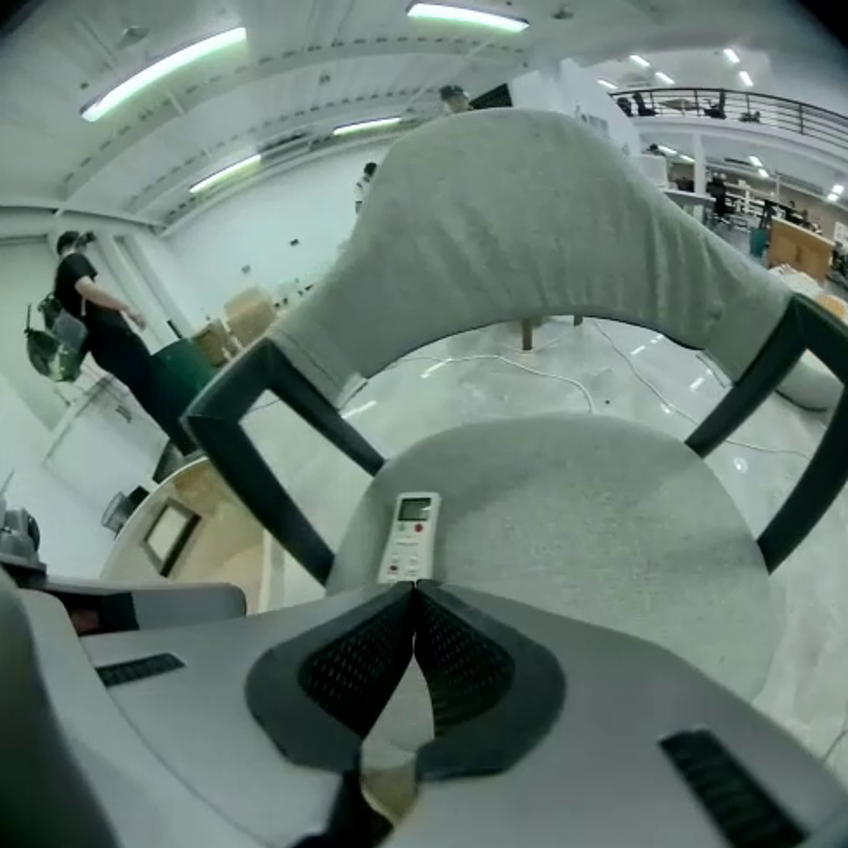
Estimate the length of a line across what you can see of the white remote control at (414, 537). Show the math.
Real span ≈ 4.1 cm
Endpoints: (388, 535), (433, 540)
Span in the image = √((433 − 388)² + (540 − 535)²) = 45 px
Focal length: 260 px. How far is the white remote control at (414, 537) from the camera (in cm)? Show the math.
Depth = focal length × real span / span in the image = 260 × 4.1 / 45 = 23.7 cm
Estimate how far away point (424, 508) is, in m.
0.245
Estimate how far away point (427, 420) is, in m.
1.042
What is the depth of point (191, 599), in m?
0.090
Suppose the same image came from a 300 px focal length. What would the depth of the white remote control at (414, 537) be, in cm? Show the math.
Depth = focal length × real span / span in the image = 300 × 4.1 / 45 = 27.3 cm
